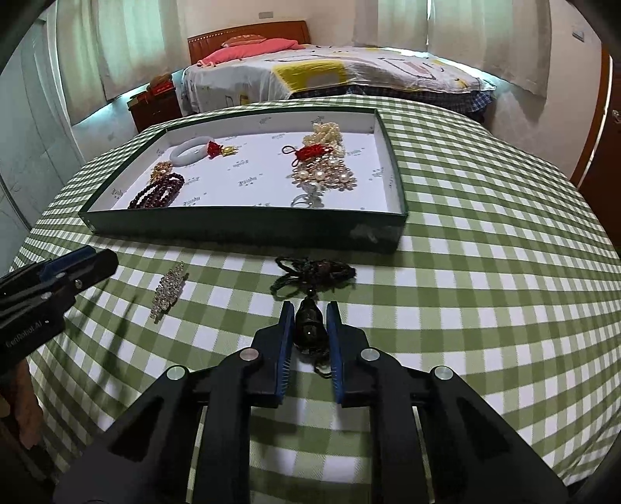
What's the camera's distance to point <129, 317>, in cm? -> around 13.5 cm
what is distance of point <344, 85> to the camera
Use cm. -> around 57.6 cm
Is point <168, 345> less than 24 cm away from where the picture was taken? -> yep
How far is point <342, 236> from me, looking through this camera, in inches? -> around 6.0 in
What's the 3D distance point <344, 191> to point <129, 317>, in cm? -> around 20.5 cm
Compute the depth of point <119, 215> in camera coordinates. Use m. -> around 0.166 m
